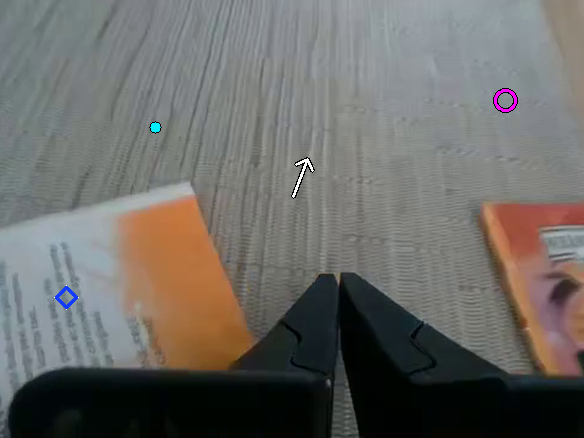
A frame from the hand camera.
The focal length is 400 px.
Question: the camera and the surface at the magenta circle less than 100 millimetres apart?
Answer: no

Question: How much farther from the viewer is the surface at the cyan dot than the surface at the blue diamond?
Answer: 38 millimetres

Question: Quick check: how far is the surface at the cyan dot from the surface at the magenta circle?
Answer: 150 millimetres

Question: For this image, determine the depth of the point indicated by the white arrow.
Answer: 136 millimetres

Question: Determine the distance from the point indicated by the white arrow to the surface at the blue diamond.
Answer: 83 millimetres

